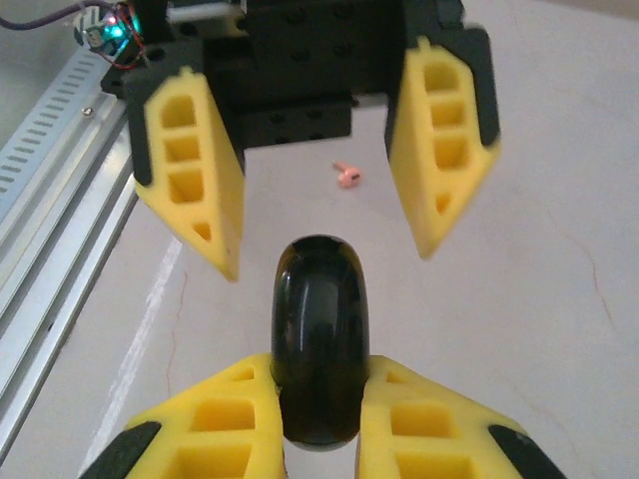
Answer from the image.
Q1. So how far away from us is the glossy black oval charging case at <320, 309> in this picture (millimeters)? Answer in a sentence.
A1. The distance from the camera to the glossy black oval charging case at <320, 309> is 77 millimeters.

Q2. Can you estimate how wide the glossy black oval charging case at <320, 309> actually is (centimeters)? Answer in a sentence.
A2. Width-wise, the glossy black oval charging case at <320, 309> comes in at 1.9 centimeters.

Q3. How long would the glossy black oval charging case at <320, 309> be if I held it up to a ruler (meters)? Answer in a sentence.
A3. The overall length of the glossy black oval charging case at <320, 309> works out to 0.043 meters.

